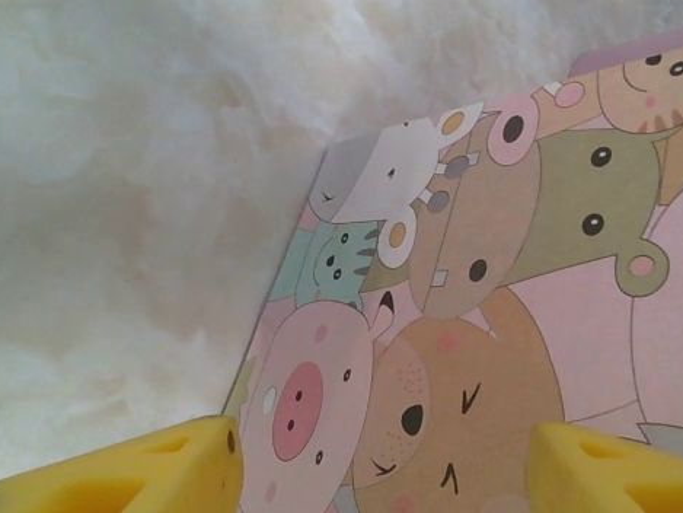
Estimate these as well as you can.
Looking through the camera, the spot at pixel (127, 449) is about 8.1 centimeters away.
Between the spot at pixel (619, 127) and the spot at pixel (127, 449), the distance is 11.9 centimeters.
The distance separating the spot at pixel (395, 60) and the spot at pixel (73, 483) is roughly 22.3 centimeters.
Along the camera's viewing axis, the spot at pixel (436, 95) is 27.2 centimeters out.
